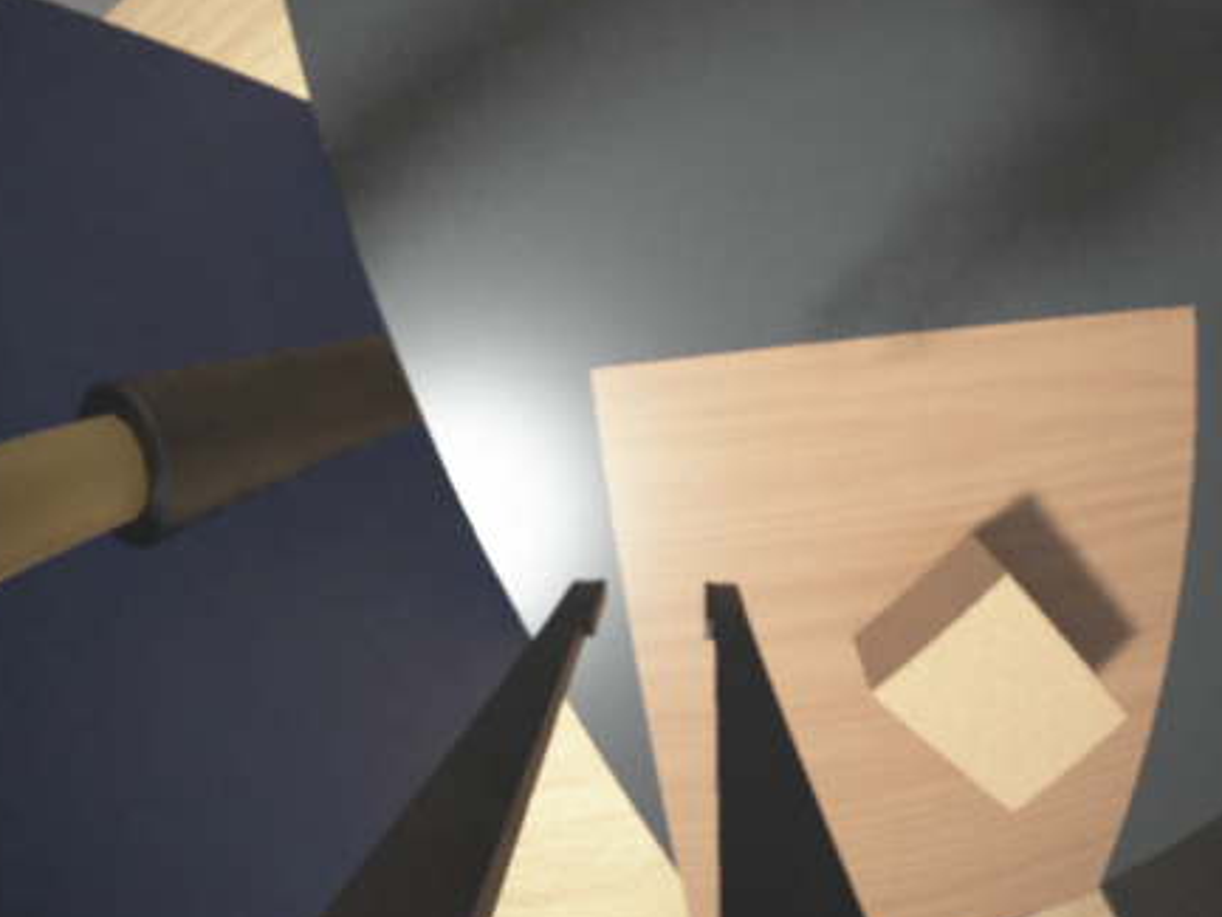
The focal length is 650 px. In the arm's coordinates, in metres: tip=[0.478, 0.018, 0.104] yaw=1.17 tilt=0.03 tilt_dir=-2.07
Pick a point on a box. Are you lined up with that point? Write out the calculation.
Box: at (986, 675)
Going straight down, the gripper lands at: (685, 461)
Gap right in the picture ≈ 0.112 m
Gap up in the picture ≈ -0.071 m
Picture right, in the arm's axes = (cos(yaw), sin(yaw)) = (cos(1.17), sin(1.17)) = (0.390, 0.921)
Picture up, in the arm's axes = (-sin(yaw), cos(yaw)) = (-0.921, 0.390)
Move = gap right × picture right + gap up × picture up = 0.112 × (0.390, 0.921) + (-0.071) × (-0.921, 0.390) = (0.109, 0.075) m
Goal = tip + move = (0.478, 0.018) + (0.109, 0.075) = (0.587, 0.093) m
Distance to move = √(0.109² + 0.075²) = 0.132 m
Lined up (within 0.02 m)? 0.132 ≥ 0.02, so no
